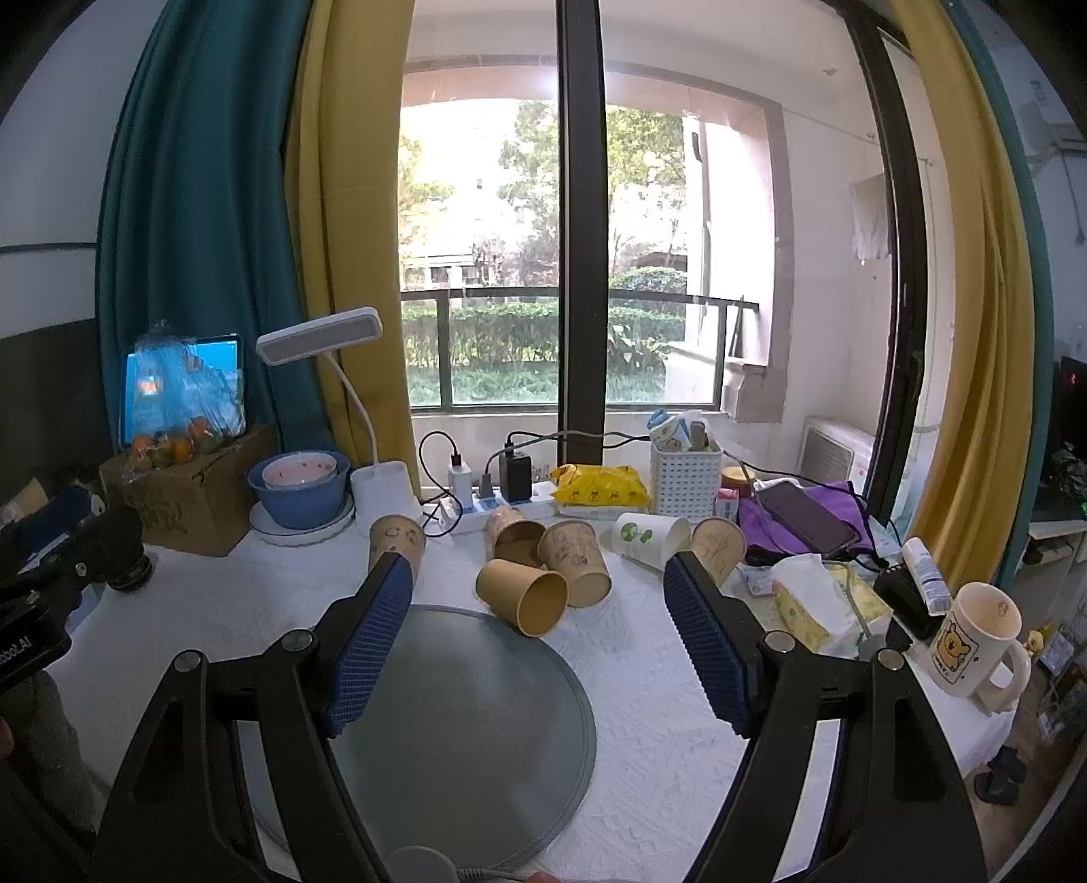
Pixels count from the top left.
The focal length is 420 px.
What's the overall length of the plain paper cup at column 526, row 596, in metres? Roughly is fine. Somewhere around 0.09 metres.
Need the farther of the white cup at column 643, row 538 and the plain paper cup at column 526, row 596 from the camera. The white cup is more distant.
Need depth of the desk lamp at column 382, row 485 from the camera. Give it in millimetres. Depth: 592 millimetres.
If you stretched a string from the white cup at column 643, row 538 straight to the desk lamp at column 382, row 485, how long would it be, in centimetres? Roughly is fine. About 38 centimetres.
